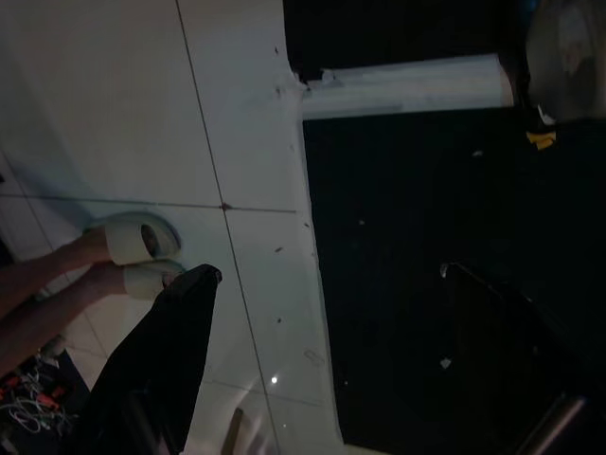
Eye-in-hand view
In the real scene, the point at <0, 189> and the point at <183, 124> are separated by 25.2 inches, point to point.
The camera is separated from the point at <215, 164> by 29.0 inches.
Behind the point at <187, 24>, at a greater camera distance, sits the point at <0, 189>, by 15.0 inches.
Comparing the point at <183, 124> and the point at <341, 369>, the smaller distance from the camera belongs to the point at <183, 124>.
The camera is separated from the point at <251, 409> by 42.9 inches.
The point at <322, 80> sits 23.0 inches from the camera.
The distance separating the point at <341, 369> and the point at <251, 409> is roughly 14.1 inches.
